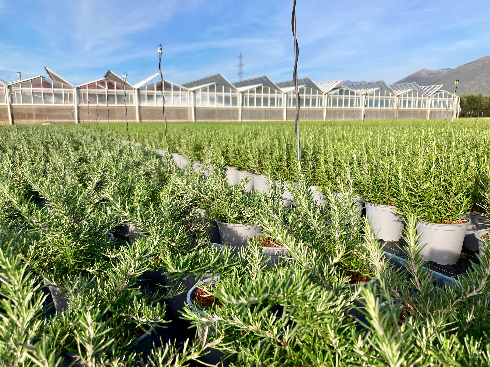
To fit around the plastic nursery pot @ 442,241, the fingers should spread 0.2 meters.
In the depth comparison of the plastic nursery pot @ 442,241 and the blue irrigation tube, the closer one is the blue irrigation tube.
